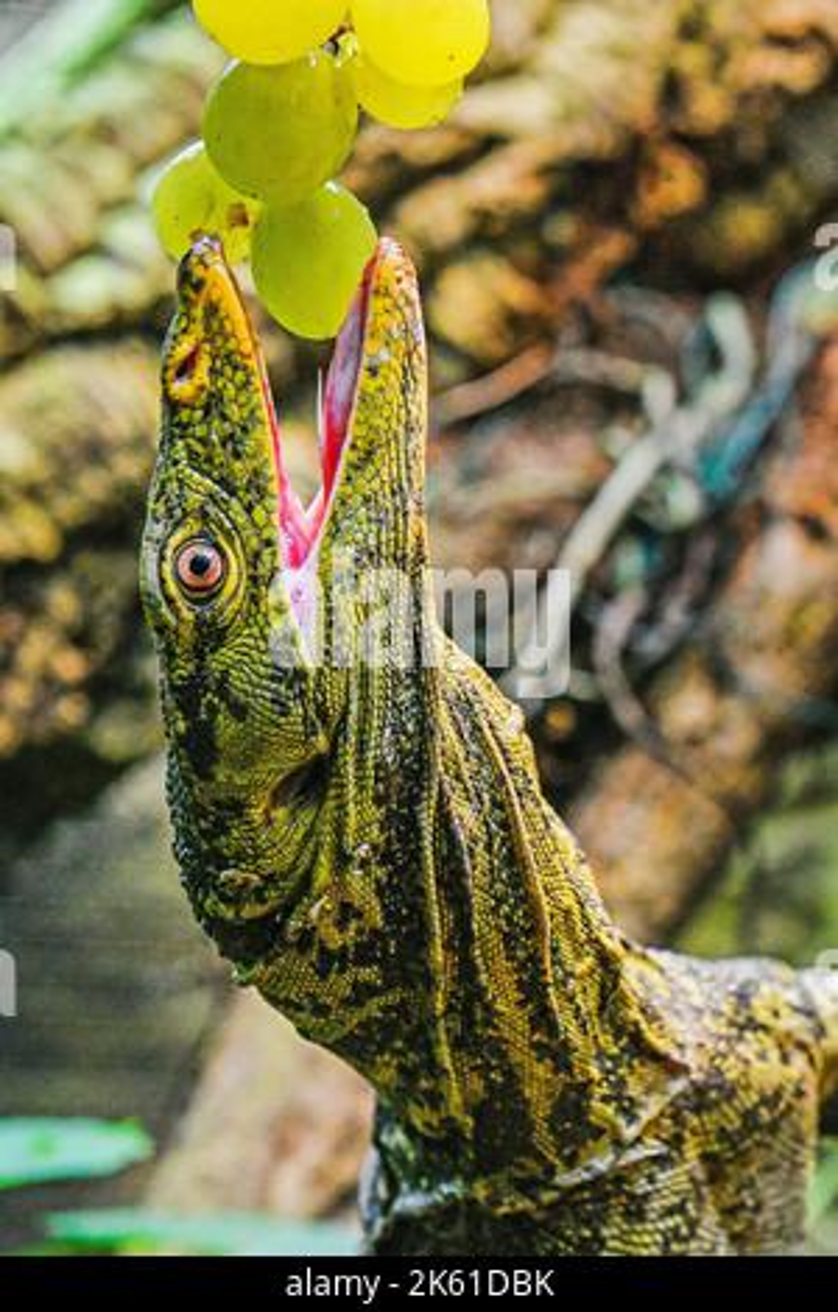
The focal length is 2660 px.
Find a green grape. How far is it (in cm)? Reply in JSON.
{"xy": [314, 261], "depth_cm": 35.3}
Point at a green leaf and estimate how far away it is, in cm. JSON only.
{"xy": [196, 1235], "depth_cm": 48.9}
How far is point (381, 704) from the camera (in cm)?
42.3
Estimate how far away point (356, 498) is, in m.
0.396
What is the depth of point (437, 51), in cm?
32.8
